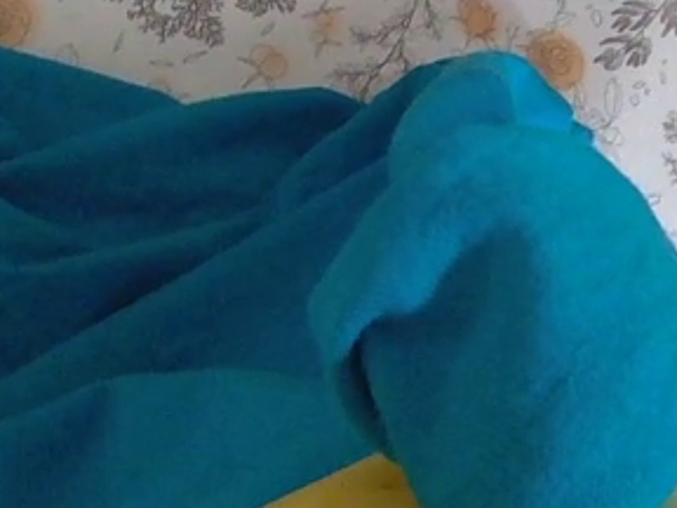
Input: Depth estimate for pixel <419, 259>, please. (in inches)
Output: About 3.0 inches.
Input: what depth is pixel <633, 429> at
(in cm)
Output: About 6.6 centimeters.
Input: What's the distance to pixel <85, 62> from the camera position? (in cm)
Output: About 33.3 centimeters.
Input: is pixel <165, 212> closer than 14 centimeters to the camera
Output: No.
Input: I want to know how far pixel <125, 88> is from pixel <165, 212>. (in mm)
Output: About 48 millimeters.
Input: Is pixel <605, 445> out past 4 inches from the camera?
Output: No.
